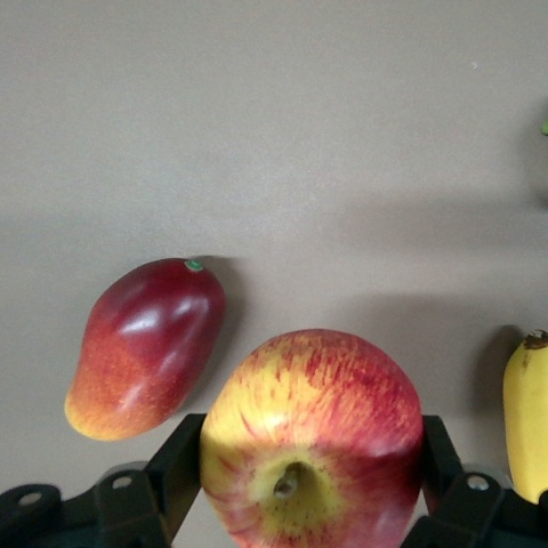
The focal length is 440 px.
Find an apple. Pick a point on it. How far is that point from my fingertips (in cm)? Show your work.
Where the fingertips would meet: at (312, 446), depth ≈ 16.4 cm
Apple: at (312, 433), depth ≈ 12.0 cm
Ahead = object depth - fingertip depth = 12.0 - 16.4 = -4.4 cm
Right of the fingertips ≈ 0.3 cm
Down from the fingertips ≈ -2.0 cm
Straight-line distance = √(ahead² + right² + down²) = √((-4.4)² + 0.3² + (-2.0)²) = 4.8 cm
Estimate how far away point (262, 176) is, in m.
0.26
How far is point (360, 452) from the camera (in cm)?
12.0
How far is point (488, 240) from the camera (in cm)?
25.1
